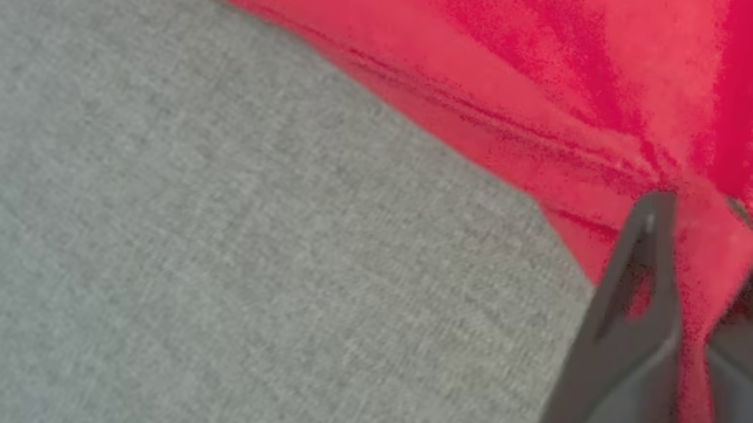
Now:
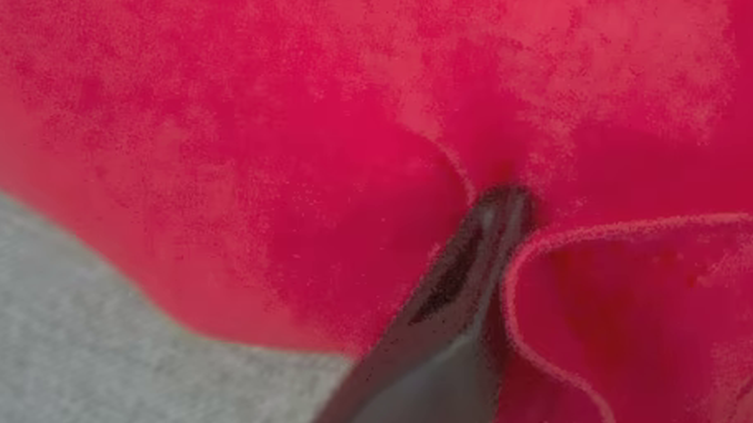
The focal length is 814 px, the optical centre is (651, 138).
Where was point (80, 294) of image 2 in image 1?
[413, 332]
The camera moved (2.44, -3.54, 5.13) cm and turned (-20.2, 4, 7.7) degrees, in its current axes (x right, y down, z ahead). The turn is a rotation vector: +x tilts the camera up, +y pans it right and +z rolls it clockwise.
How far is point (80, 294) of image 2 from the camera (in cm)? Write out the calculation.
Match in image 1: (413, 332)
Lens distortion: too large to triangulate
Depth by eye ≈ 11.7 cm
